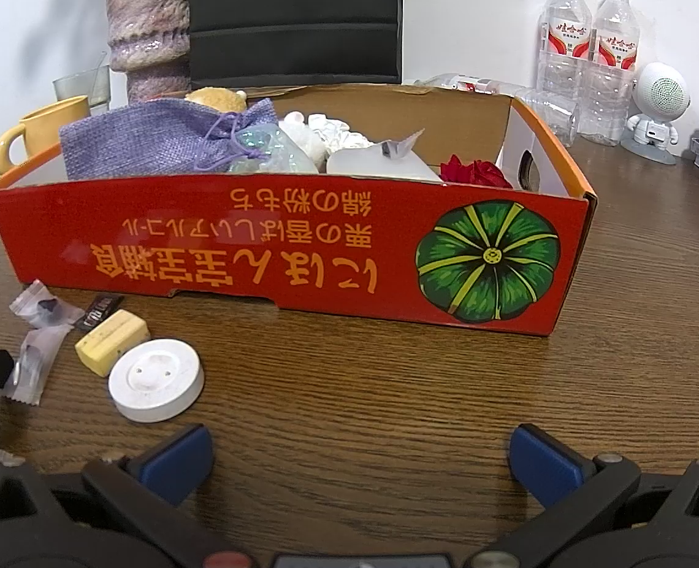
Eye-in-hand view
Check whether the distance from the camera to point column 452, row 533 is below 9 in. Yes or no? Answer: Yes
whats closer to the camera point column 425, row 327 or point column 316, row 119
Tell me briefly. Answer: Point column 425, row 327 sits closer.
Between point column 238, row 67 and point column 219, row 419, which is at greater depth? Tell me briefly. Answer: Farther: point column 238, row 67
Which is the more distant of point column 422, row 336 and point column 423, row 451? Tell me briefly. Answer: Point column 422, row 336 is further.
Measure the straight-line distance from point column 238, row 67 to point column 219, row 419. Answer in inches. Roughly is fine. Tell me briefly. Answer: approx 18 in
